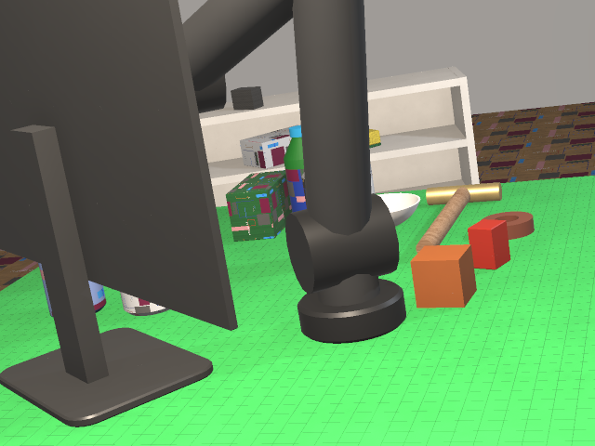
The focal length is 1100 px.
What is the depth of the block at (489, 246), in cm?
136.4
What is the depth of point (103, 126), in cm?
101.3
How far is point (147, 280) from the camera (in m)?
1.029
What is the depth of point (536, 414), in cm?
94.2
